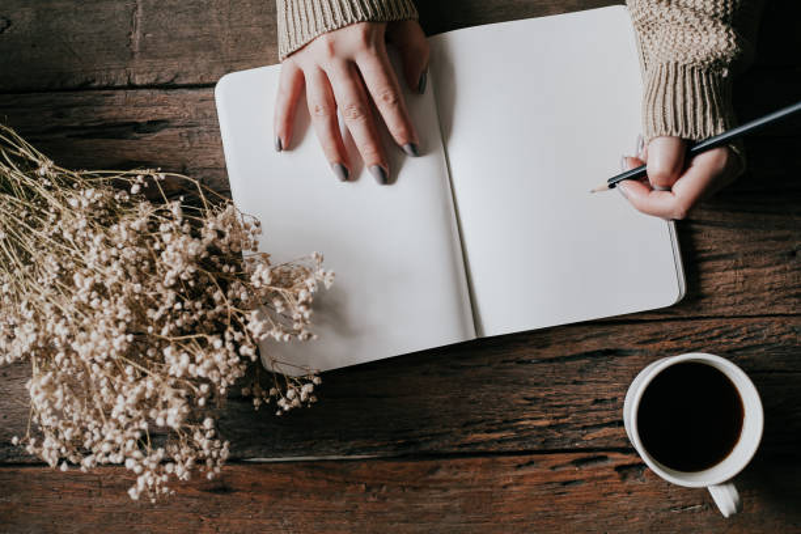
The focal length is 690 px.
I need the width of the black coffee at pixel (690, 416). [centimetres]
7.3 centimetres
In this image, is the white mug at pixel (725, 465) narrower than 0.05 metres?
nope
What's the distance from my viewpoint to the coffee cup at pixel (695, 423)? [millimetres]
467 millimetres
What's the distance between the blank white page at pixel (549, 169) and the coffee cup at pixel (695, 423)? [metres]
0.197 metres
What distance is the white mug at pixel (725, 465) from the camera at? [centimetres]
45.9 centimetres
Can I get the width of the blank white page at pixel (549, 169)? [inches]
4.9 inches
